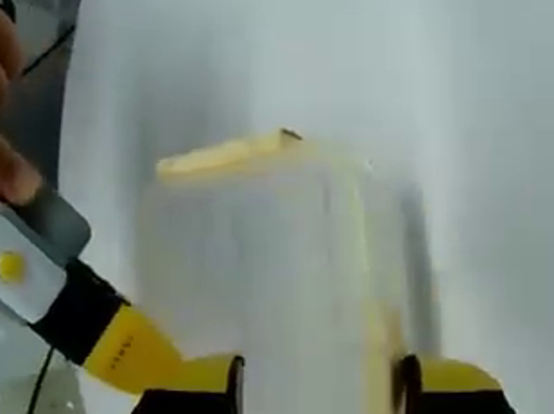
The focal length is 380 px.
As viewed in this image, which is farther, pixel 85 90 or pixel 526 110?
pixel 85 90

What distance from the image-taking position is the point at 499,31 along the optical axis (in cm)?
14.4

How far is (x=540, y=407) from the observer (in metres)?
0.126

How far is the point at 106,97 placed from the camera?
304 mm

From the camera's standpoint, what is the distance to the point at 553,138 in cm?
13.2

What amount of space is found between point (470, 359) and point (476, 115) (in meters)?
0.113

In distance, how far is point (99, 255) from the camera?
0.296 m

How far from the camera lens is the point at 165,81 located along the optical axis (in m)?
0.261

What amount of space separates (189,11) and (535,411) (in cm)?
33.3

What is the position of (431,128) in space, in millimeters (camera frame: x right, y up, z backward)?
(71, 36, -162)

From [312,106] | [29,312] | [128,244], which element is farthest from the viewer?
[128,244]

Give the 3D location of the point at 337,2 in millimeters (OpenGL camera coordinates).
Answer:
(32, 115, -190)

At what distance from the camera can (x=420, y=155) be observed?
0.540 ft

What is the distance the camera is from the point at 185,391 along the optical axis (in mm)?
86

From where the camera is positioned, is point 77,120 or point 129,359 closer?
point 129,359

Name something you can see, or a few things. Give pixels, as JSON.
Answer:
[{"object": "container", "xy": [268, 293]}]

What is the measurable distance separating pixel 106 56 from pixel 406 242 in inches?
12.23

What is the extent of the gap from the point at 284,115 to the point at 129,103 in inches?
5.91
